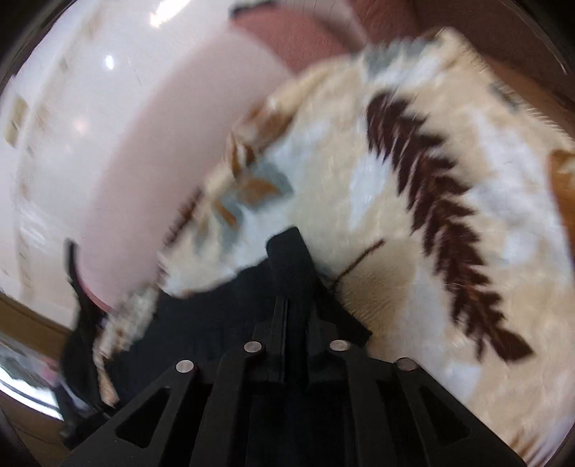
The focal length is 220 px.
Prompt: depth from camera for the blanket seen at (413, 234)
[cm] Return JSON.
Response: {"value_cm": 12}

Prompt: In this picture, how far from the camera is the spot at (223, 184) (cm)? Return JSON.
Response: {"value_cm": 24}

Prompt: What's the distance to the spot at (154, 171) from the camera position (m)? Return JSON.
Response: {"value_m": 0.26}

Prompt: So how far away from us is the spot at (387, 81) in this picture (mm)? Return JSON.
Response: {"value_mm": 130}

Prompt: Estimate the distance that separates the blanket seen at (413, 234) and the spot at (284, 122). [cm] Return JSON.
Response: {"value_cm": 17}

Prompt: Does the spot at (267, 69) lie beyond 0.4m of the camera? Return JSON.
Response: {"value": false}

